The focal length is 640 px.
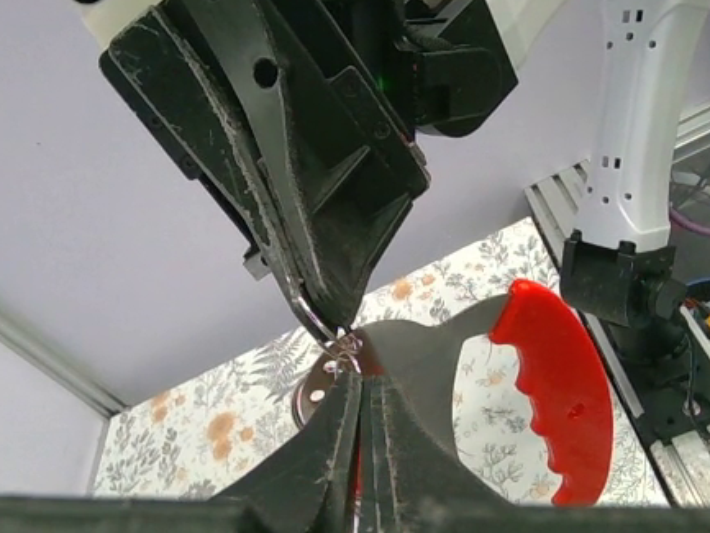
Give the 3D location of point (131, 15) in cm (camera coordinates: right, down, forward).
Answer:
(-7.4, -8.3, 21.8)

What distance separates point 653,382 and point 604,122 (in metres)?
0.238

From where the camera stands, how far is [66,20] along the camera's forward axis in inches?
27.16

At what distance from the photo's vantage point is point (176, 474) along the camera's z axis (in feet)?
2.698

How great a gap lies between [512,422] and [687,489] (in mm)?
171

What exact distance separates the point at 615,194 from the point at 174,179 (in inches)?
21.05

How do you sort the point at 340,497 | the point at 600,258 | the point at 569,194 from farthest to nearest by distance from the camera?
the point at 569,194 → the point at 600,258 → the point at 340,497

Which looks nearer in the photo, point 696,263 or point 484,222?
point 696,263

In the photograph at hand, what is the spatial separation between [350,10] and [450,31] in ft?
0.190

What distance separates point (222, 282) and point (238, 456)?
251 millimetres

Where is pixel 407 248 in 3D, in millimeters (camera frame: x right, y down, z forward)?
(75, -25, 910)

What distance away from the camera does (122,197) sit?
0.820 m

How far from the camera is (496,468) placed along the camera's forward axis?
23.23 inches

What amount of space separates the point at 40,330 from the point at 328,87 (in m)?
0.871

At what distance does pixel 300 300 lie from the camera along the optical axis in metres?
0.161

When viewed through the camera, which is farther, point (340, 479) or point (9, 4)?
point (9, 4)

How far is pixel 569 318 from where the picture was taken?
183 mm

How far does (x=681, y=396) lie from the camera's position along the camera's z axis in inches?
21.20

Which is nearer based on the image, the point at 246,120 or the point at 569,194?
the point at 246,120

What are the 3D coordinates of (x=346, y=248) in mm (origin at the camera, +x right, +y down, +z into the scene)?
(-2, -5, 188)

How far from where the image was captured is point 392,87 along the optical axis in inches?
12.29

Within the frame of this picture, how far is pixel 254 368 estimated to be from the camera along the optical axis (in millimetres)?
893

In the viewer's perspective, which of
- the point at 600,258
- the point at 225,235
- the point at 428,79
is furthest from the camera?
the point at 225,235
